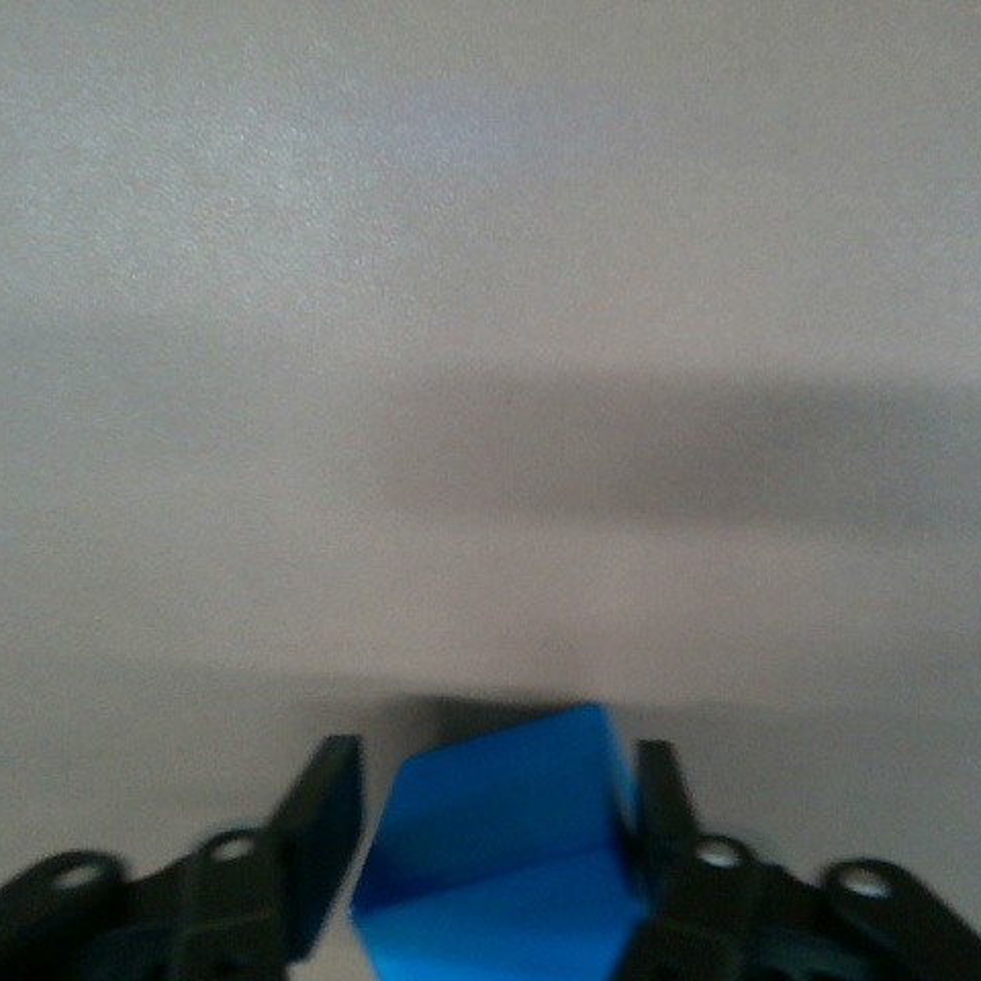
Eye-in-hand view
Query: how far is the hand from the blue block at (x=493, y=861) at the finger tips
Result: My estimate: 3.0 centimeters.
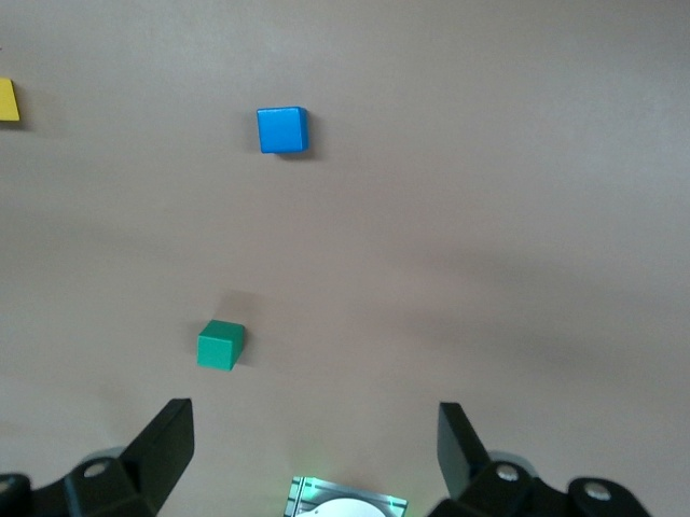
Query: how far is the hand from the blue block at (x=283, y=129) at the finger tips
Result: My estimate: 38.2 centimeters.
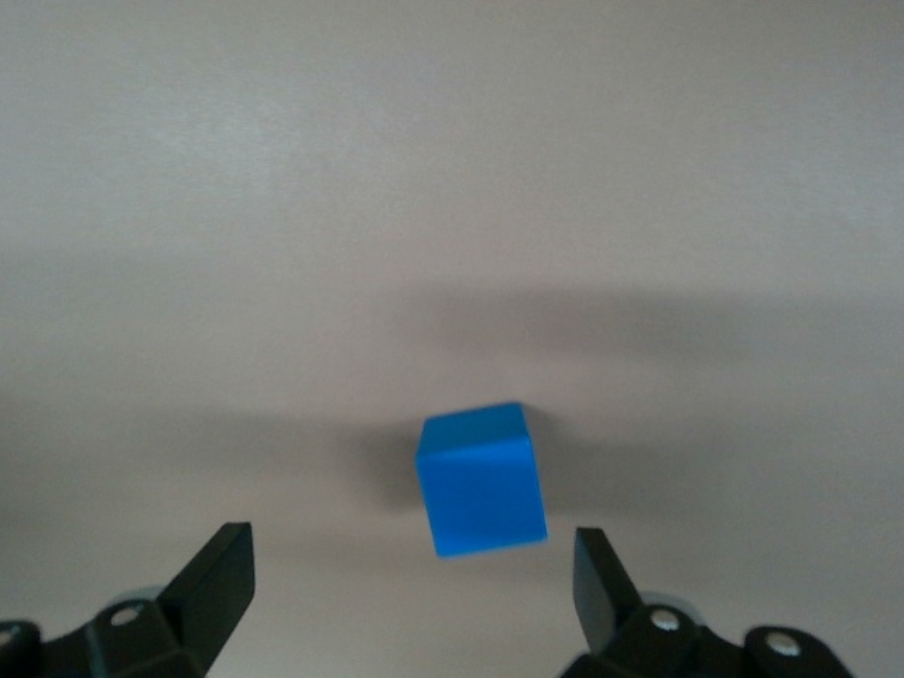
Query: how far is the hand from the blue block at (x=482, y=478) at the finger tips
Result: My estimate: 7.0 centimeters.
